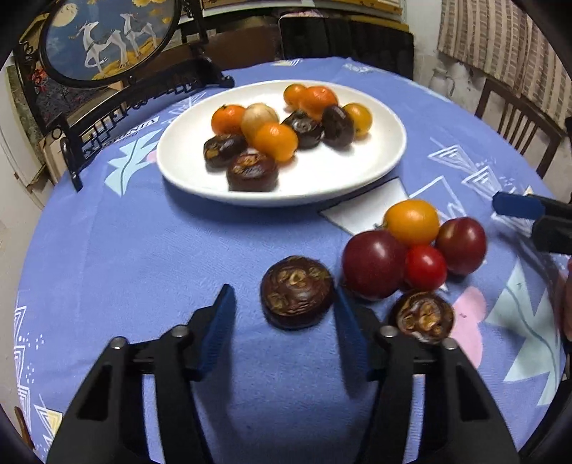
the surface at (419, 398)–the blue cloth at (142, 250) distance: 221 mm
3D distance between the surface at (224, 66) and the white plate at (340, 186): 1184 mm
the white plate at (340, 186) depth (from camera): 129 mm
